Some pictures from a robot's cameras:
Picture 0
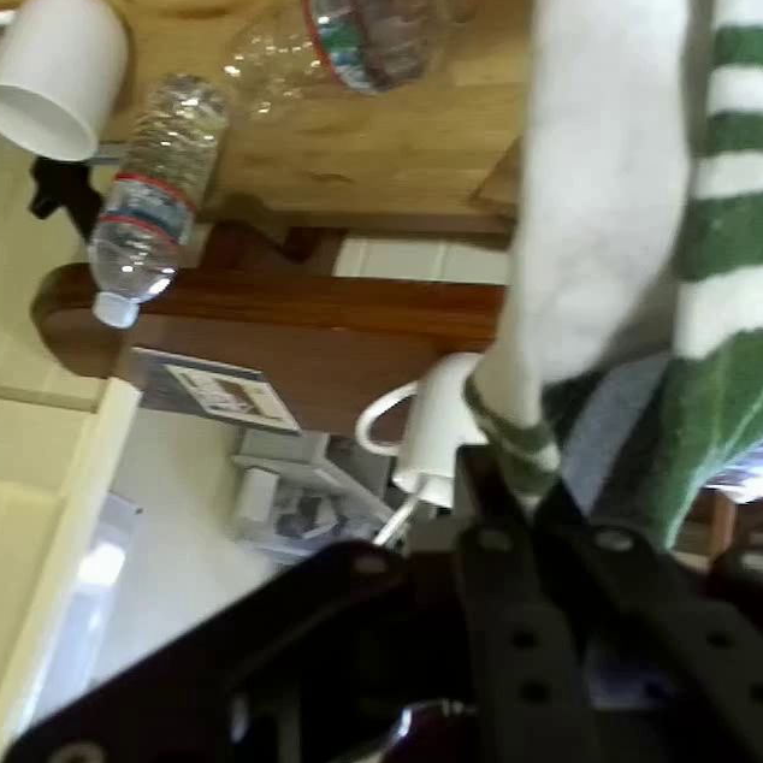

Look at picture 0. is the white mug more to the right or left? left
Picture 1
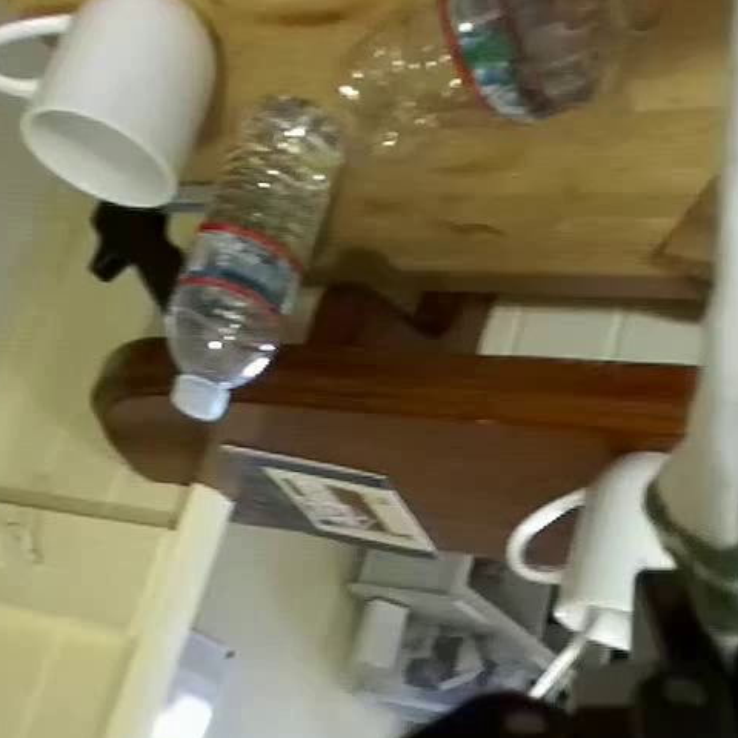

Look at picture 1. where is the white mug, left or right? left
